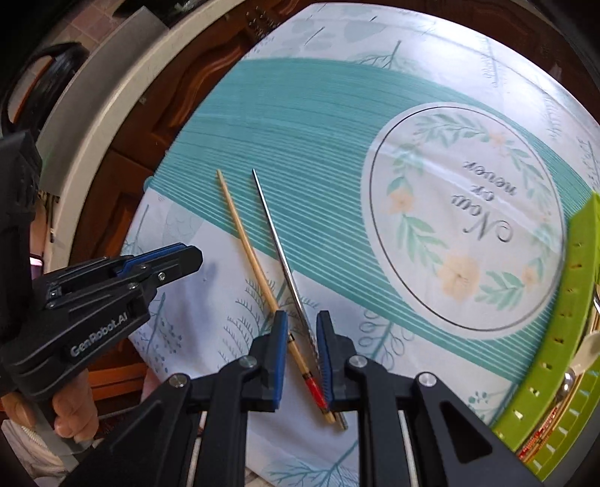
Operator: distance from camera to the spot at 140,138? A rough figure will do. Don't use digits.
Robot: Twenty-seven centimetres
Operator: Could you estimate how far the spot at 281,253 is from the camera? A rough figure will do. Don't use digits.
Robot: Seventeen centimetres
Operator: Which is further into the scene, the spot at 319,105 or the spot at 414,104?
Robot: The spot at 319,105
Operator: Am I right that the spot at 296,272 is closer to the camera than the spot at 192,293, or not?
Robot: Yep
Operator: Estimate the camera's range to the spot at 238,341. A rough figure will do. Don't use digits.
Robot: Seventeen centimetres
Operator: For the log: distance between the spot at 281,253 and the spot at 192,293? A rough figure will do. Don't use digits.
Robot: Ten centimetres
